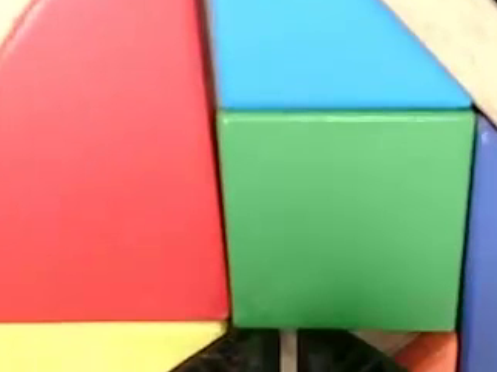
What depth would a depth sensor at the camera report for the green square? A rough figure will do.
Approximately 118 mm
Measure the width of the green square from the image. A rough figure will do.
Approximately 40 mm
